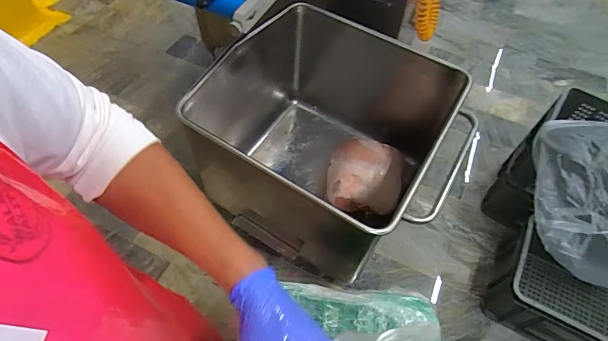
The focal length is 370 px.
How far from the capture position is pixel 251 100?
1.672m

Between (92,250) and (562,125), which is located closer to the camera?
(92,250)

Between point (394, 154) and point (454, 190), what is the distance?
0.479m

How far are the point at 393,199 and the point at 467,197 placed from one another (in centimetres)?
52.2

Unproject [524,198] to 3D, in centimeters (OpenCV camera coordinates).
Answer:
(87.4, 11.2, 146.7)

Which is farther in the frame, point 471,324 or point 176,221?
point 471,324

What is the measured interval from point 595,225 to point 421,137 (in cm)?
59.4

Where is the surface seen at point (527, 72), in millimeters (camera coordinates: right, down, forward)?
(1200, -527, 1988)

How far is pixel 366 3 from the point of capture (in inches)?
47.69

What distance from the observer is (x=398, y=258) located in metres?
1.551

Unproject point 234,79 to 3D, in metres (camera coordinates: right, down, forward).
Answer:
(-0.304, -0.396, 1.616)

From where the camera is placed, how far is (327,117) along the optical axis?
162.7 cm

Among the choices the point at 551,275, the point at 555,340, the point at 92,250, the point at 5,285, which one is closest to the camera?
the point at 5,285

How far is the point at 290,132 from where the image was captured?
5.253 feet

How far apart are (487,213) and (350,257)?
676 millimetres

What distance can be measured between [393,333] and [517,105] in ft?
5.828

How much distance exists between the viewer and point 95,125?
1.136 feet

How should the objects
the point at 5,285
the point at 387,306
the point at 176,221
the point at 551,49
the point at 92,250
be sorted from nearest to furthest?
the point at 5,285 → the point at 92,250 → the point at 176,221 → the point at 387,306 → the point at 551,49

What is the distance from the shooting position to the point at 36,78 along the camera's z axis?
0.297m

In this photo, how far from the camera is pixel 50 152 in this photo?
12.21 inches

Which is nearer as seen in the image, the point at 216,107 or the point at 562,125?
the point at 562,125

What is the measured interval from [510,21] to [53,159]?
100.51 inches

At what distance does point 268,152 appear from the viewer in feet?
5.128
